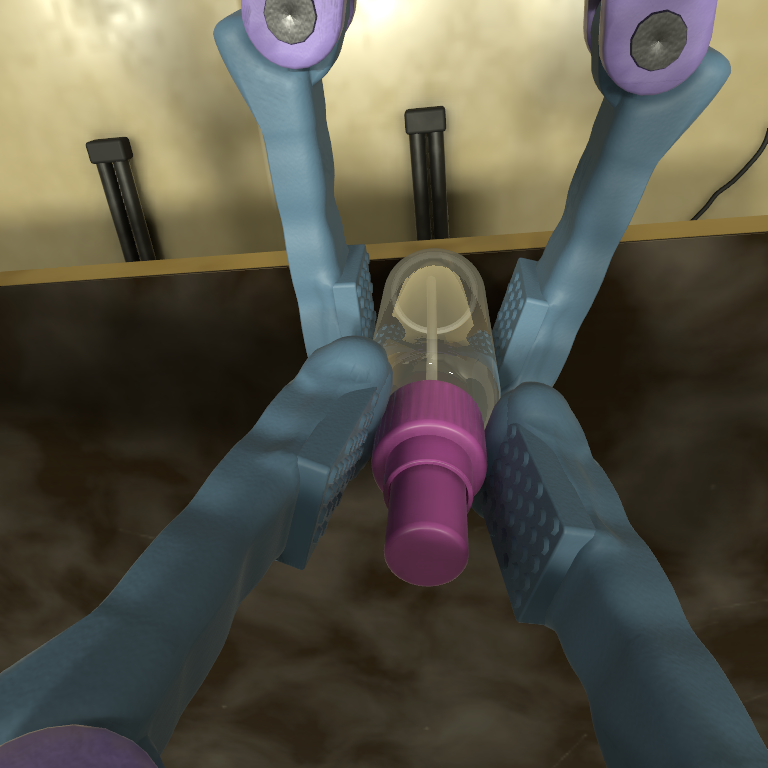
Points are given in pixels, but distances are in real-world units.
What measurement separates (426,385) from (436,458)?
0.069 feet

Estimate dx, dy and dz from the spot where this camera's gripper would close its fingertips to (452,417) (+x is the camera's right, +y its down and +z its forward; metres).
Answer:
(0.003, -0.002, -0.016)

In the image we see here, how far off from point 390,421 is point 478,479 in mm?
20

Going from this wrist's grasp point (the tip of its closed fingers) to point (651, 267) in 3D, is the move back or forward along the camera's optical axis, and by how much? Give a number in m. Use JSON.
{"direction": "forward", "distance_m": 0.058}

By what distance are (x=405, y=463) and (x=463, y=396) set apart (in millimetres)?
23

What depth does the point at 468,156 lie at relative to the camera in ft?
2.938

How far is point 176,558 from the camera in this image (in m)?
0.076

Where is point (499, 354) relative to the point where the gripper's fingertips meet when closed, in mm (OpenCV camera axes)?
(19, -15, 26)

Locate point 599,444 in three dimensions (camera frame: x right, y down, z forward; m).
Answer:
(0.074, 0.021, 0.224)

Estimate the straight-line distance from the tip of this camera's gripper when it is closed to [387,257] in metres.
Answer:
0.080

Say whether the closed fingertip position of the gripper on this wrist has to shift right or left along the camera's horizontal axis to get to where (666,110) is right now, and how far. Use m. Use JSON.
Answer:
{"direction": "right", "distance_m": 0.043}

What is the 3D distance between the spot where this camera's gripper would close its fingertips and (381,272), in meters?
0.078

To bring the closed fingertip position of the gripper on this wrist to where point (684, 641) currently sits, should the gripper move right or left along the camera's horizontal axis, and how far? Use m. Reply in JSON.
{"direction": "right", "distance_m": 0.030}

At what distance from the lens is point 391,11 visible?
2.685 ft

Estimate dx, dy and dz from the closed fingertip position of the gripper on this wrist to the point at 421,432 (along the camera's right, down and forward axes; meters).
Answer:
(-0.003, 0.001, -0.017)

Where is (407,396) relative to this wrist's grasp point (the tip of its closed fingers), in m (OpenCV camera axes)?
(-0.005, -0.005, -0.008)

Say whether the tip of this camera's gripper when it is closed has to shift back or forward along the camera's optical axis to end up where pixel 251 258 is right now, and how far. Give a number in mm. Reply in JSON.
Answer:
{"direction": "forward", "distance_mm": 78}

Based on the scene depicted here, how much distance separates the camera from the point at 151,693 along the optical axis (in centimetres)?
6.3

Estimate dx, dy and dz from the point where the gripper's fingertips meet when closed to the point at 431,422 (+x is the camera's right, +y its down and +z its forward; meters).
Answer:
(-0.001, -0.001, -0.018)

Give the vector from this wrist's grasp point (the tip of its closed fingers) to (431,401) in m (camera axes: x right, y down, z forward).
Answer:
(-0.001, -0.004, -0.012)
